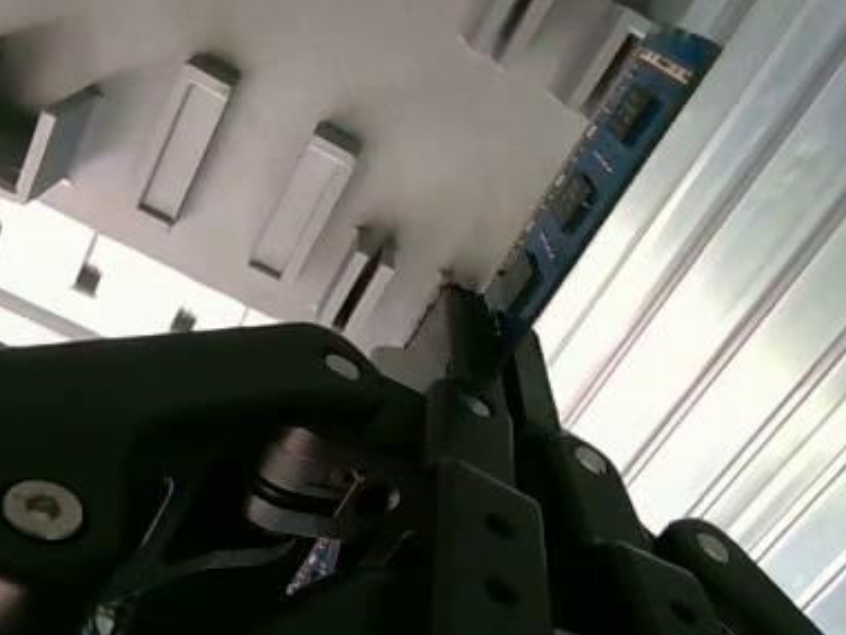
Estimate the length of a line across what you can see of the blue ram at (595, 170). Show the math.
Actual span ≈ 5.4 cm
Edges: (499, 311), (689, 34)
Apparent span = √((689 - 499)² + (311 - 34)²) = 336 px
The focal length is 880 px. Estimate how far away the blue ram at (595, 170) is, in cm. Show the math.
Distance from the camera = focal length · actual span / apparent span = 880 · 5.4 / 336 = 14.1 cm
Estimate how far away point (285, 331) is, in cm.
11.8
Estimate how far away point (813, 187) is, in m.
0.326
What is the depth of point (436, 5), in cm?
28.9
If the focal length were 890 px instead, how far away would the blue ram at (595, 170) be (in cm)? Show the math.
Distance from the camera = focal length · actual span / apparent span = 890 · 5.4 / 336 = 14.3 cm
